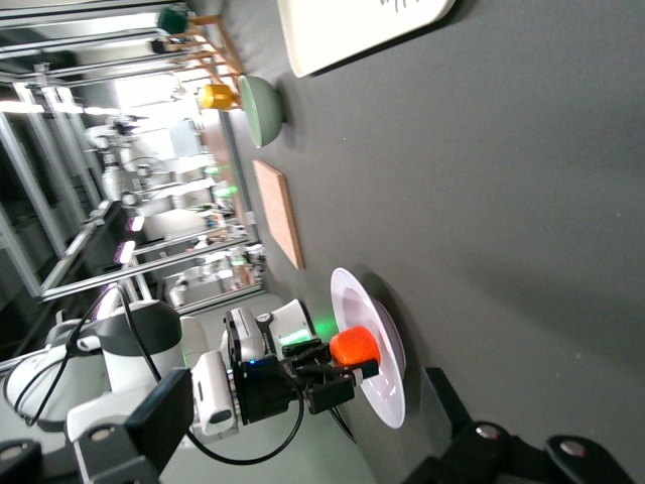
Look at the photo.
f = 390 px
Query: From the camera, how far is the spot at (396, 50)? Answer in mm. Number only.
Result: 316
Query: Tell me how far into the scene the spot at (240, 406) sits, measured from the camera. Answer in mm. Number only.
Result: 445
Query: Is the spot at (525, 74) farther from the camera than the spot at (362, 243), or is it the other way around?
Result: spot at (362, 243)
